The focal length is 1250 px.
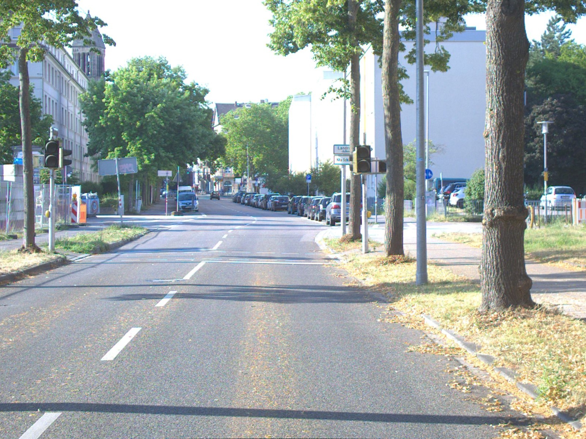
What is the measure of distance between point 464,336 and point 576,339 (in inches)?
55.0

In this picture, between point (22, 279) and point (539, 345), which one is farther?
point (22, 279)

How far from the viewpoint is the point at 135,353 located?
12265 mm

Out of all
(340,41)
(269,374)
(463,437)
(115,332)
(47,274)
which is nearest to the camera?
(463,437)

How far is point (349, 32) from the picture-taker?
39154 millimetres

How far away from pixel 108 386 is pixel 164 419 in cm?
159

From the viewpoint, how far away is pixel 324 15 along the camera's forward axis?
35884mm

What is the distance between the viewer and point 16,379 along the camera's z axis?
10699 millimetres

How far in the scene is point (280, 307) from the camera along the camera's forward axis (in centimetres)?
1780

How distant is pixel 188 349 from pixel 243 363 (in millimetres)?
1198

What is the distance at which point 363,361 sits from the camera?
12.0 meters

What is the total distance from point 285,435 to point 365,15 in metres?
30.7

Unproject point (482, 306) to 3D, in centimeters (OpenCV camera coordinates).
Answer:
(244, 111, 1617)

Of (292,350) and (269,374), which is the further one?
(292,350)

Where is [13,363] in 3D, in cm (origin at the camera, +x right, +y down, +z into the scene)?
(-263, 134, 1174)

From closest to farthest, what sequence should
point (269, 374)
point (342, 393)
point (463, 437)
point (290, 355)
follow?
point (463, 437), point (342, 393), point (269, 374), point (290, 355)

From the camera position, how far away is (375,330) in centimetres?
1475

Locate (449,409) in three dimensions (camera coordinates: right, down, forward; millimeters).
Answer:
(1178, 1421, 9466)

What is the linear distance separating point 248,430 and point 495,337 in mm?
5458

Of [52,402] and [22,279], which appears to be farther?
[22,279]

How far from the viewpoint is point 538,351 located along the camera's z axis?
11935mm

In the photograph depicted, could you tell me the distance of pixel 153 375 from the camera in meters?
10.8

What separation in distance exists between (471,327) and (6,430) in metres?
7.00
